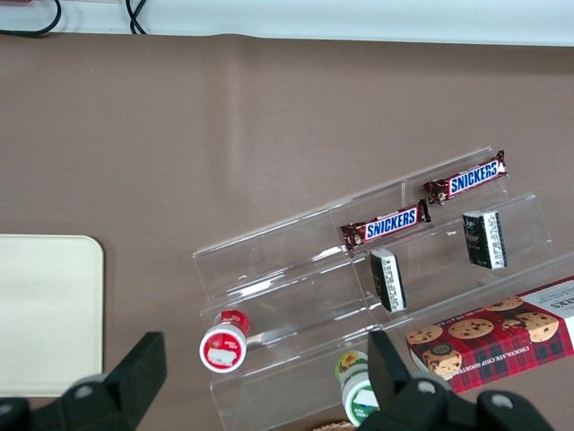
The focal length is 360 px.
The camera sees the surface at [169, 186] at a depth of 57.7 cm.
The distance from the camera to the surface at [489, 272] is 57.9 cm.
The surface at [301, 195] lies at roughly 58.5 cm from the camera.
The surface at [254, 223] sits 58.3 cm from the camera.
The surface at [142, 290] sits 58.2 cm from the camera.
